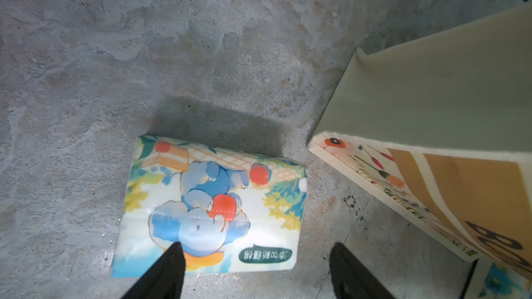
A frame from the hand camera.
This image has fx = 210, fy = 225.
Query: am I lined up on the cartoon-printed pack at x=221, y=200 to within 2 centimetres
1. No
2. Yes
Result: 1. No
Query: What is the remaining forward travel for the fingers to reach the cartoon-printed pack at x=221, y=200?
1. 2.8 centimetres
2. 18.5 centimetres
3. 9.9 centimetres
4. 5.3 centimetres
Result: 4. 5.3 centimetres
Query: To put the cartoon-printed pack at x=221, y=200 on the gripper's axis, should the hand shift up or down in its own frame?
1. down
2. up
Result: 1. down
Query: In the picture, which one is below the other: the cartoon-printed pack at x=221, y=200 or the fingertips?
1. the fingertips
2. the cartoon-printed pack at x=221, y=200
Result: 1. the fingertips
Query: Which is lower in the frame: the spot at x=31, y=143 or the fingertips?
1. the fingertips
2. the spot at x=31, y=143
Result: 1. the fingertips
